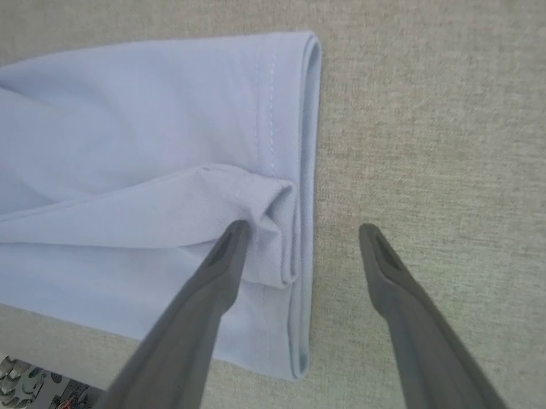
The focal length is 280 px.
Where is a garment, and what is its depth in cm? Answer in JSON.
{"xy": [114, 146], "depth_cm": 13.4}
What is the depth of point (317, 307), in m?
0.120
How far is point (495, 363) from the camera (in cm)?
10.6
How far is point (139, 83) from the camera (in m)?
0.126
